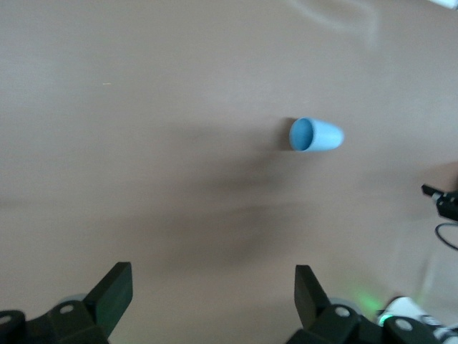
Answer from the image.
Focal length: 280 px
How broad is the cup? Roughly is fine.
7 cm

